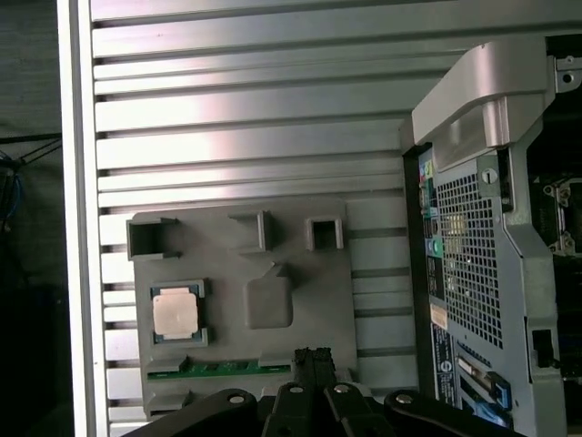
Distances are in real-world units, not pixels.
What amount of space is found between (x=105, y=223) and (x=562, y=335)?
1.512ft

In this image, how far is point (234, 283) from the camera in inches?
14.22

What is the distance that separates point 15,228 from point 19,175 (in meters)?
0.19

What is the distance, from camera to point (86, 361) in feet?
1.23

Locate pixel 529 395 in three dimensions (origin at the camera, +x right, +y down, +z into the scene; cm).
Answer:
(12.8, 9.3, 19.1)

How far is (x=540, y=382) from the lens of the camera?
0.619 ft

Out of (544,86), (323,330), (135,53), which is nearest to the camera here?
(544,86)

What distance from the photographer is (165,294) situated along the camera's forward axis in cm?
34.9

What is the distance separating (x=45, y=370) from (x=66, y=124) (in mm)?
1137

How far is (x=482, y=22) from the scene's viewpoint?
1.199ft

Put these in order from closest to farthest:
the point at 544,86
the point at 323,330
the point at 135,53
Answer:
the point at 544,86, the point at 323,330, the point at 135,53

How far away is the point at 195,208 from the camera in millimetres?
367

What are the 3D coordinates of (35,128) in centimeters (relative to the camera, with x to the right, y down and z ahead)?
(-90.4, -33.3, 127.3)

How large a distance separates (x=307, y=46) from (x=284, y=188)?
0.488ft

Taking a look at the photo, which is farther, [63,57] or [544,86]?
[63,57]

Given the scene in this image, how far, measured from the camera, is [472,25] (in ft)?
1.20

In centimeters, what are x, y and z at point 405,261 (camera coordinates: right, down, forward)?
(11.6, 4.0, 36.2)

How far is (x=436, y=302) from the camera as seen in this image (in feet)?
1.05

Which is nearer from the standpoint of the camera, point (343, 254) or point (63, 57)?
point (343, 254)

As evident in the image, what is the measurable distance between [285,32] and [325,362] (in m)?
0.34

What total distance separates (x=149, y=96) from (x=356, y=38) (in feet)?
0.73

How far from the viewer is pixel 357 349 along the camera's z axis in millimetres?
361

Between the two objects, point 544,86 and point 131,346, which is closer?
point 544,86
